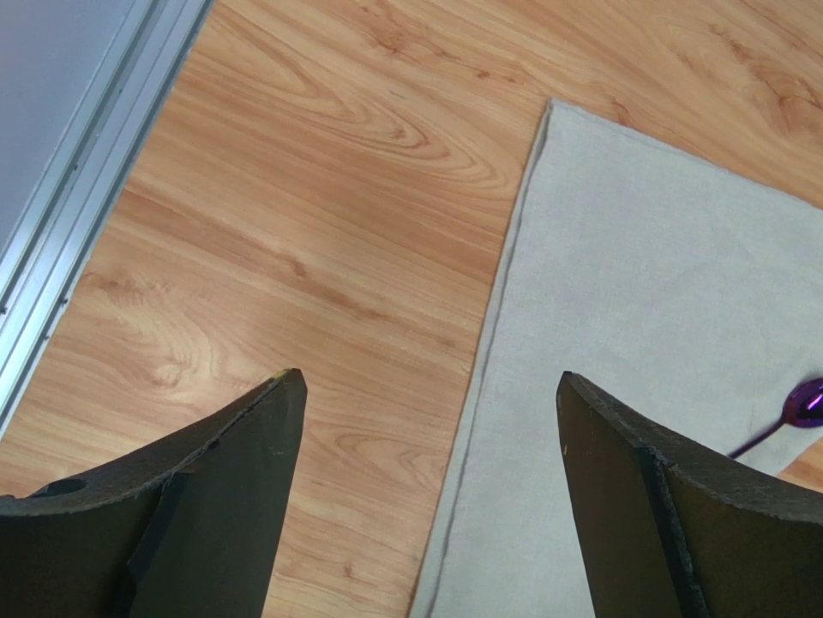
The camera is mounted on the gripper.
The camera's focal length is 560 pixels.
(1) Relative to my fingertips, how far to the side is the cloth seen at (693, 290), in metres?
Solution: 0.203 metres to the right
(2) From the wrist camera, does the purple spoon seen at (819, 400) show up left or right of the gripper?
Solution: right
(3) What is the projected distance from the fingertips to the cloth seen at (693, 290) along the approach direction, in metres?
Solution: 0.213 metres
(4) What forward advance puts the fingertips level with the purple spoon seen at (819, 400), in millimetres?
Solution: 150 millimetres
